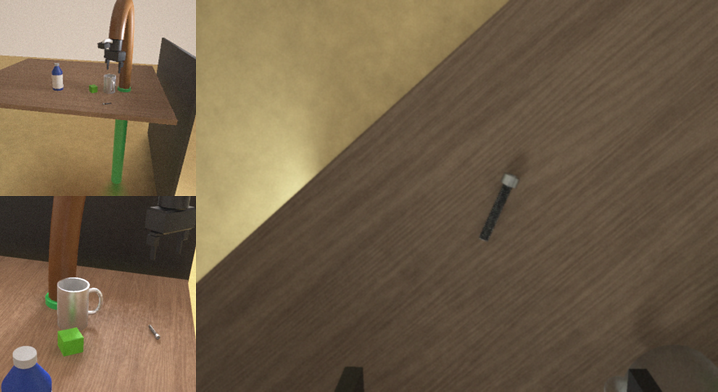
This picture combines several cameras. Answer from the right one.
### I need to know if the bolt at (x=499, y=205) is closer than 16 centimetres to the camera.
No

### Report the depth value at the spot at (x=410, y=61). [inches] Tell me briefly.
From where the picture was taken, the spot at (x=410, y=61) is about 42 inches away.

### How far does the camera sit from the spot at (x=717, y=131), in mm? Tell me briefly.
The depth of the spot at (x=717, y=131) is 309 millimetres.

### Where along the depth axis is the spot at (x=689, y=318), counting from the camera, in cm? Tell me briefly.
Seen from the camera, the spot at (x=689, y=318) lies at a depth of 33 centimetres.

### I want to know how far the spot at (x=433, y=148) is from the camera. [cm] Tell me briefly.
In camera coordinates, the spot at (x=433, y=148) has a depth of 31 centimetres.

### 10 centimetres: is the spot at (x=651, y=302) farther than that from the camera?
Yes

